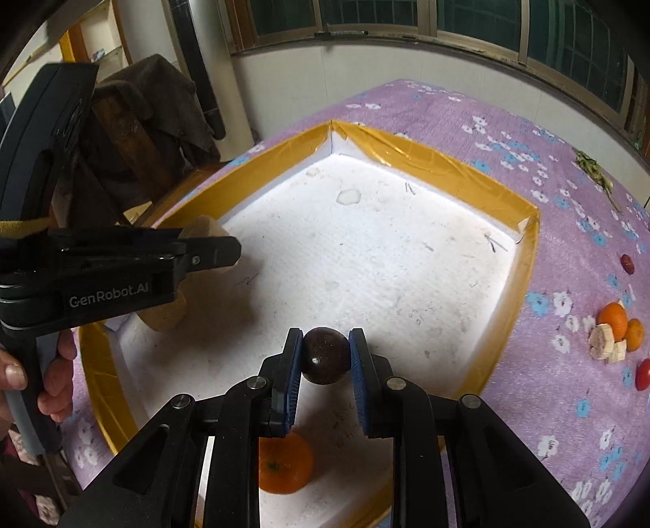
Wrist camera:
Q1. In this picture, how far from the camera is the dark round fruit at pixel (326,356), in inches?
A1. 4.2 in.

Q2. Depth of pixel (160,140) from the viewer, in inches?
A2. 25.9 in.

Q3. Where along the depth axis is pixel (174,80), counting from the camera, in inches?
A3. 21.3 in.

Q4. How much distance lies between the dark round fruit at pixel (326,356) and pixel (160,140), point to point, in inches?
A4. 37.1 in.

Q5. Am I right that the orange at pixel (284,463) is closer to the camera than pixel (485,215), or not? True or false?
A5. True.

